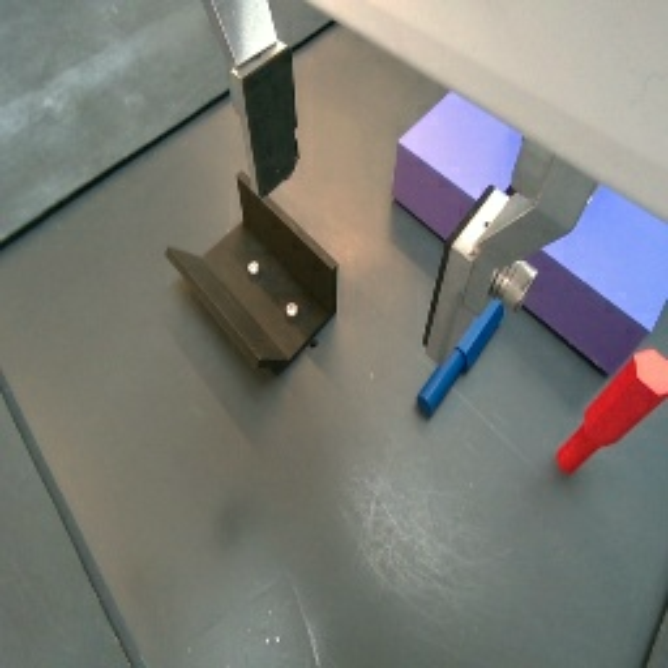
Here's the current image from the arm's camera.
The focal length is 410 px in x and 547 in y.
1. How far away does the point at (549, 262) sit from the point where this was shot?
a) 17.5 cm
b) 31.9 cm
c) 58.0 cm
b) 31.9 cm
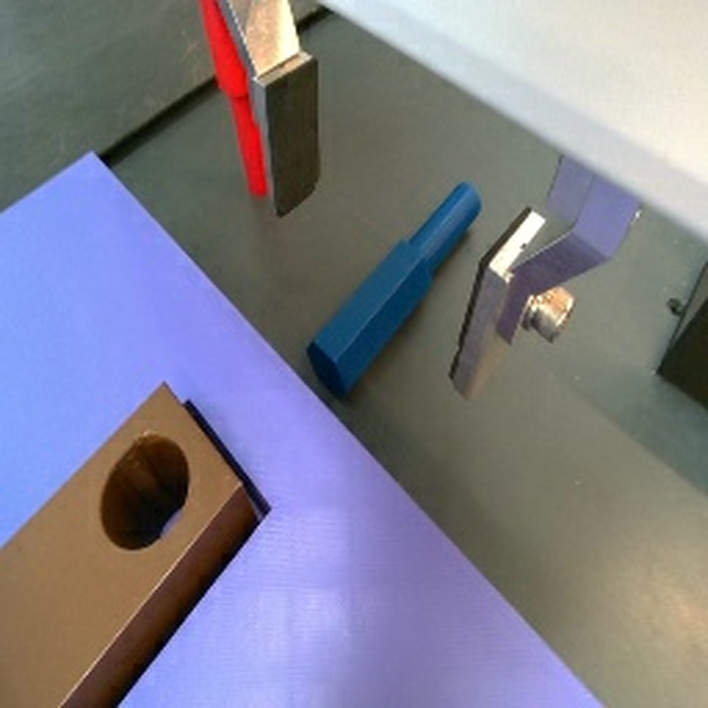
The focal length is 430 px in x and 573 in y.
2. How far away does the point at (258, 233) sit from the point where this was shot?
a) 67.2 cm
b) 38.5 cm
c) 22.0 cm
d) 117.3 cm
c) 22.0 cm
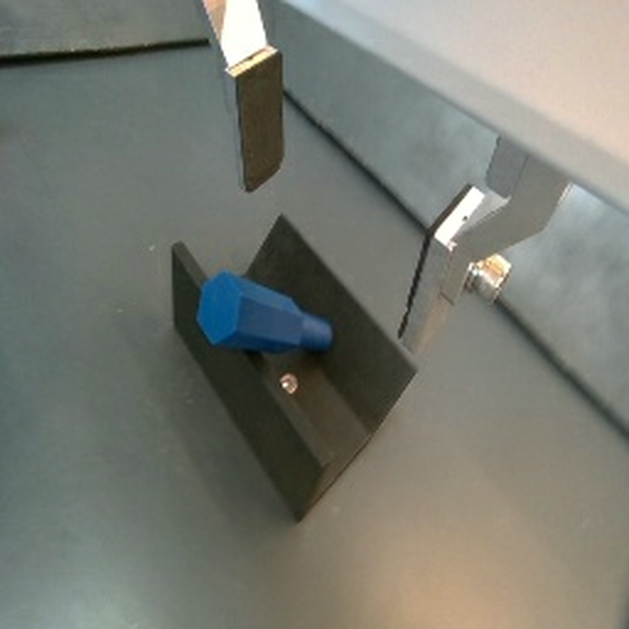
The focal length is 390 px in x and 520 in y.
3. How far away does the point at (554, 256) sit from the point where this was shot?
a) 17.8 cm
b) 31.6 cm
b) 31.6 cm
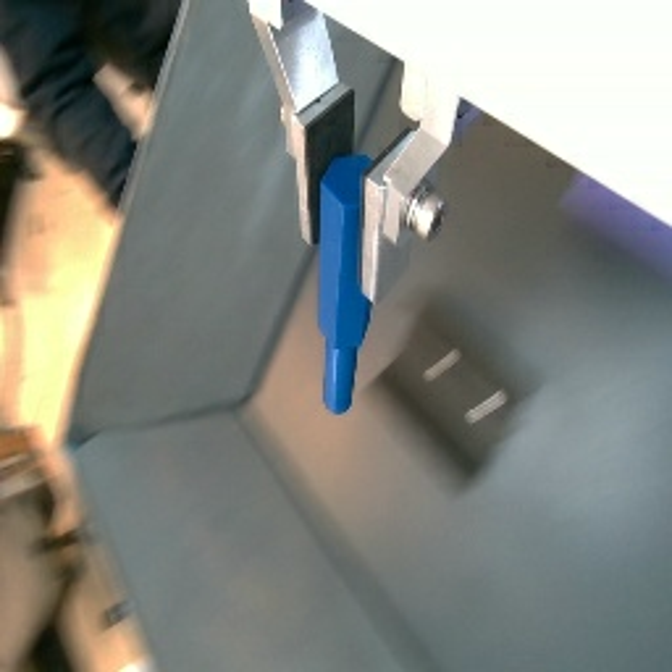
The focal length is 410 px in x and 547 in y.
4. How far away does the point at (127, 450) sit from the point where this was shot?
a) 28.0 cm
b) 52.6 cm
b) 52.6 cm
